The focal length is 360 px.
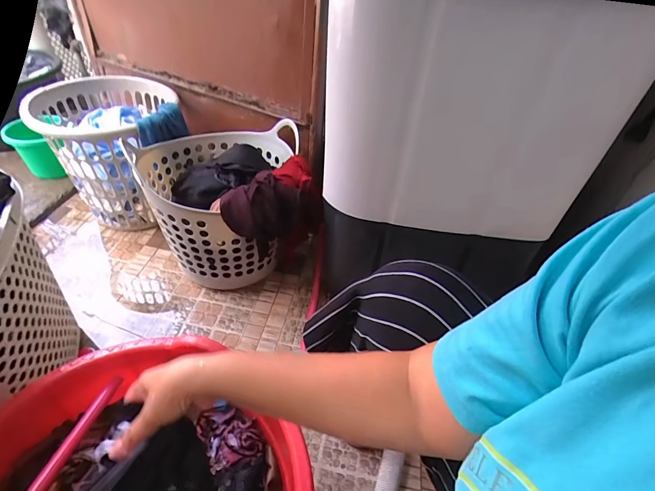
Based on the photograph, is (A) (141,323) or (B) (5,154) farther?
(B) (5,154)

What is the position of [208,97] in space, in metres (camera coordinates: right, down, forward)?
(-0.338, -0.419, 1.012)

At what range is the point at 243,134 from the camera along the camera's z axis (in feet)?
3.204

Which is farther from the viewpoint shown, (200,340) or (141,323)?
(141,323)

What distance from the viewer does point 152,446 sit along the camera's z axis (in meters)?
0.365

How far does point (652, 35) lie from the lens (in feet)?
1.517

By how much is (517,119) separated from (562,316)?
1.735 feet

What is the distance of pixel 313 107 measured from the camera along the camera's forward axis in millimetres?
894

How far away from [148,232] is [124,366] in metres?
0.643

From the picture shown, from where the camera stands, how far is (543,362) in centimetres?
22.6

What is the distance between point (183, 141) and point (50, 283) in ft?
1.508

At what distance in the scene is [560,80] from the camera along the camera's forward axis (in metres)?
0.604

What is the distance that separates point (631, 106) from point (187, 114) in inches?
42.75

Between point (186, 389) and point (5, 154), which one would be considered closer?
point (186, 389)

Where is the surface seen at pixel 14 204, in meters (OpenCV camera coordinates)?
(-0.516, -0.068, 0.589)

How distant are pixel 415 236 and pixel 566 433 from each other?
0.578m

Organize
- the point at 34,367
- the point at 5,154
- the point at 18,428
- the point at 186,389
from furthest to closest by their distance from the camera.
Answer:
1. the point at 5,154
2. the point at 34,367
3. the point at 18,428
4. the point at 186,389

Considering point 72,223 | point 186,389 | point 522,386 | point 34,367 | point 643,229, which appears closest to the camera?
point 643,229

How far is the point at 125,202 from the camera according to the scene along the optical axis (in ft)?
3.370

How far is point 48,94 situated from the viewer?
37.62 inches

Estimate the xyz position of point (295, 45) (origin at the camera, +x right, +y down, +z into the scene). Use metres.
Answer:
(-0.072, -0.452, 0.809)

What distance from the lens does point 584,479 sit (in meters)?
0.185

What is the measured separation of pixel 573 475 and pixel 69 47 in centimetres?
188.0
